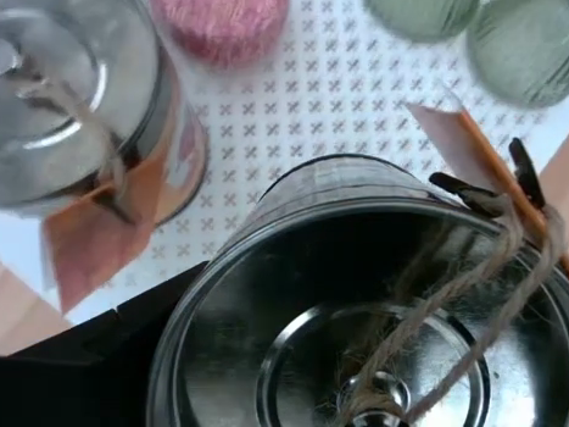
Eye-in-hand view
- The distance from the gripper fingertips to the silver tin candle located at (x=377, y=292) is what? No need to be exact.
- roughly 3 centimeters
